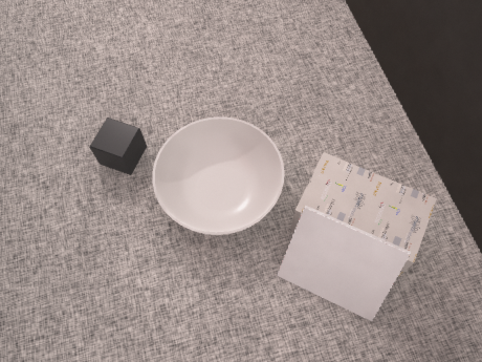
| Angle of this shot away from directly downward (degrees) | 26 degrees |
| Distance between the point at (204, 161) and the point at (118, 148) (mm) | 114 mm |
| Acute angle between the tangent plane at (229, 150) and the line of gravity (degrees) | 54 degrees |
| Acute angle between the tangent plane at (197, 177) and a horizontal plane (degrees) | 4 degrees |
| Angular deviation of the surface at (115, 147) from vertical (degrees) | 90 degrees |
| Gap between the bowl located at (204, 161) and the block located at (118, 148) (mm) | 38 mm |
